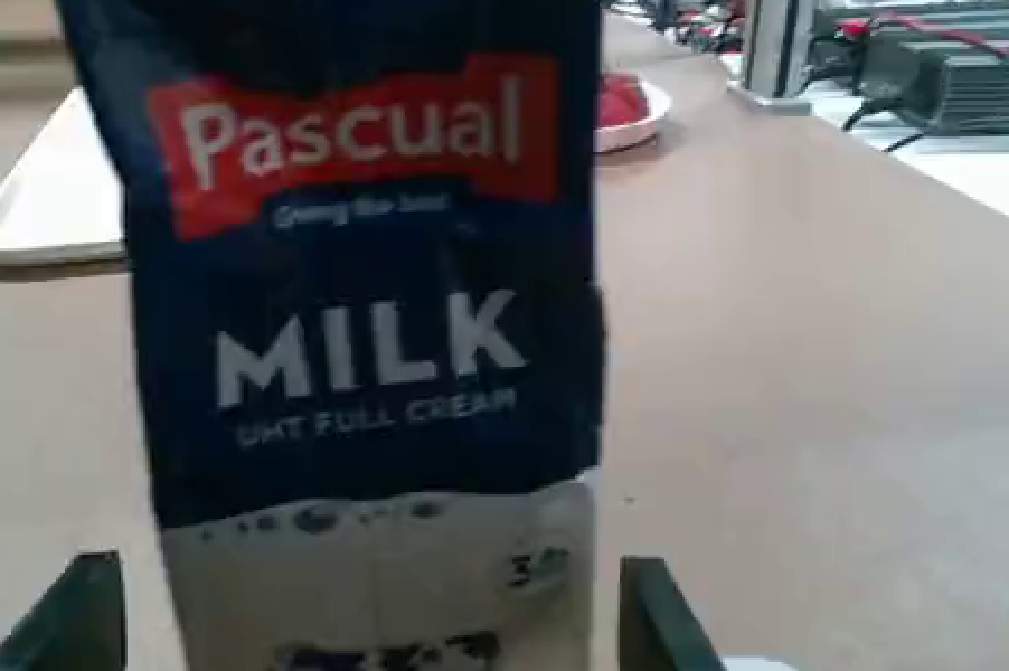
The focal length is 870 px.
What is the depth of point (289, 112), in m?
0.107
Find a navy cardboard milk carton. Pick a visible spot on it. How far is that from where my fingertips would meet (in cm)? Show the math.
Where the fingertips would meet: pixel (378, 566), depth ≈ 15.6 cm
Navy cardboard milk carton: pixel (354, 285), depth ≈ 11.8 cm
Ahead = object depth − fingertip depth = 11.8 − 15.6 = -3.8 cm
Right of the fingertips ≈ -0.1 cm
Down from the fingertips ≈ -5.2 cm
Distance = √(ahead² + right² + down²) = √((-3.8)² + (-0.1)² + (-5.2)²) = 6.4 cm
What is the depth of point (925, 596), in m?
0.248
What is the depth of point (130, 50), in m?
0.101
